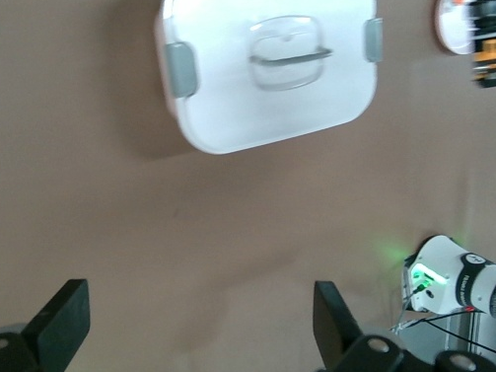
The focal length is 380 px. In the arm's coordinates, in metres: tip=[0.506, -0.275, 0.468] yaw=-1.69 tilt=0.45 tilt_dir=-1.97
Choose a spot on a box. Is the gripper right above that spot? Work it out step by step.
Box: at (271, 54)
Where the gripper would land: (87, 142)
Error right in the picture ≈ 0.232 m
Error up in the picture ≈ 0.121 m
Picture right, in the arm's axes = (cos(yaw), sin(yaw)) = (cos(-1.69), sin(-1.69)) = (-0.119, -0.993)
Picture up, in the arm's axes = (-sin(yaw), cos(yaw)) = (0.993, -0.119)
Move = error right × picture right + error up × picture up = 0.232 × (-0.119, -0.993) + 0.121 × (0.993, -0.119) = (0.093, -0.245) m
New position = tip + move = (0.506, -0.275) + (0.093, -0.245) = (0.599, -0.520) m
Distance to move = √(0.093² + (-0.245)²) = 0.262 m
Lined up (within 0.02 m)? 0.262 ≥ 0.02, so no
